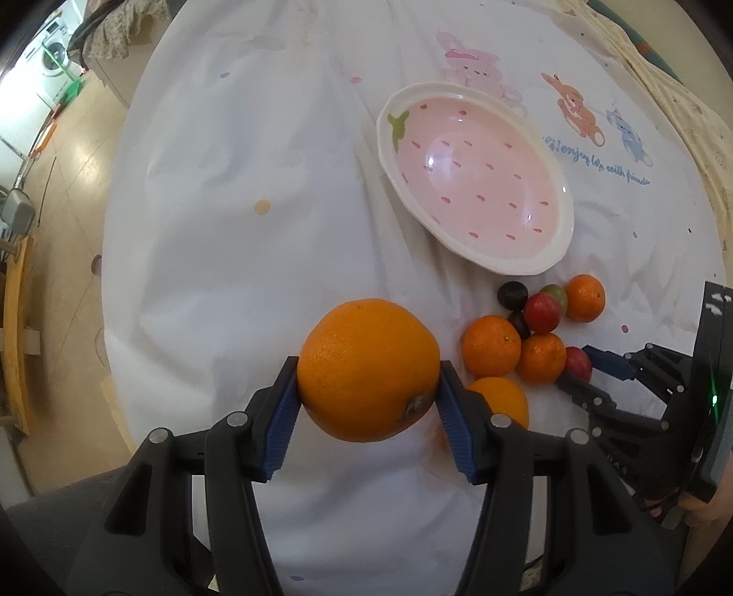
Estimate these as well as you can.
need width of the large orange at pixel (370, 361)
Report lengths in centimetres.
The large orange at pixel (370, 361): about 5.6 cm.

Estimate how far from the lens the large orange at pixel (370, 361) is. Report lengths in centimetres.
It's about 9.1 cm away.

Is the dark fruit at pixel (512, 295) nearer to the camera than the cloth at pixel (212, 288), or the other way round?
The cloth is nearer.

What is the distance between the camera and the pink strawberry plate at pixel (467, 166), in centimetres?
Looks like 22.7 cm.

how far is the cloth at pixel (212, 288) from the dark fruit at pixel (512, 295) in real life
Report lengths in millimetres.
Roughly 212 mm.

